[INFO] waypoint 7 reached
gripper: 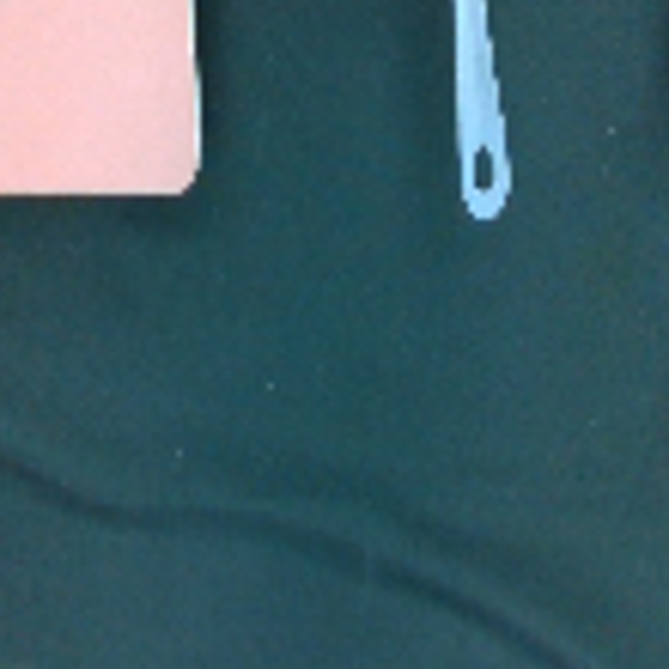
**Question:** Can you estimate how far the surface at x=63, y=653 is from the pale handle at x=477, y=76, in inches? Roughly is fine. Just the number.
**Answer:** 11

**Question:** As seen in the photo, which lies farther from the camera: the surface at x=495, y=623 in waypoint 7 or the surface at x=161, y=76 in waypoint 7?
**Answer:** surface at x=495, y=623 in waypoint 7

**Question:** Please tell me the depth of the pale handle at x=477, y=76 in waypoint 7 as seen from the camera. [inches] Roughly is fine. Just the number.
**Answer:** 10

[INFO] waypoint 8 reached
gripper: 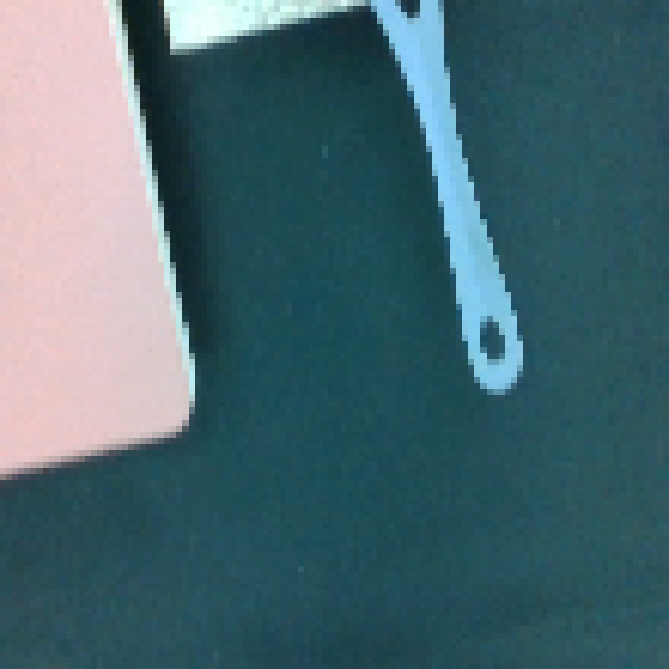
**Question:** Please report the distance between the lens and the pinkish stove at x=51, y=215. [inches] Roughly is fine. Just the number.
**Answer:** 9

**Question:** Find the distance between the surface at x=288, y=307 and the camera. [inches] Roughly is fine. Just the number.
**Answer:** 11

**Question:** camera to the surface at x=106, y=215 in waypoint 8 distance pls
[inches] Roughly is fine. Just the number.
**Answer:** 9

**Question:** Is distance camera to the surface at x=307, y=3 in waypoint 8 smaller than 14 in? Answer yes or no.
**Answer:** yes

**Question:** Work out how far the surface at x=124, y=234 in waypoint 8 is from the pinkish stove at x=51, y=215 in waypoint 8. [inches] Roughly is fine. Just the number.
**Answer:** 1

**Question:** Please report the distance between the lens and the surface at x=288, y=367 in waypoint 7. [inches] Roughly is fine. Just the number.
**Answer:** 13

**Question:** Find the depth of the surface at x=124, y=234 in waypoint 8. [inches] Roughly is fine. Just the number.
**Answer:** 10

